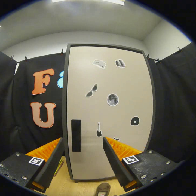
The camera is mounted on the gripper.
(1) Say how far the shoe cabinet at (109, 109) is from the spot at pixel (147, 94).
Solution: Just about 18.1 cm.
(2) nearer the camera? the spot at pixel (38, 138) or the spot at pixel (79, 86)
Solution: That would be the spot at pixel (79, 86).
(3) Depth check: is the spot at pixel (147, 94) in front of the spot at pixel (30, 116) from the camera's point of view? Write 1 for yes and 0 for no.
Solution: 1
(4) From where this photo was taken, how far away is the shoe cabinet at (109, 109)?
Solution: I'd estimate 29.7 cm.
(5) depth from camera for the spot at pixel (140, 66)
Solution: Close to 34.1 cm.
(6) Find the distance between the spot at pixel (146, 50) and the camera.
Solution: The spot at pixel (146, 50) sits about 152.6 cm away.
(7) Give me the range from the camera to the spot at pixel (53, 135).
Solution: Estimated at 69.6 cm.
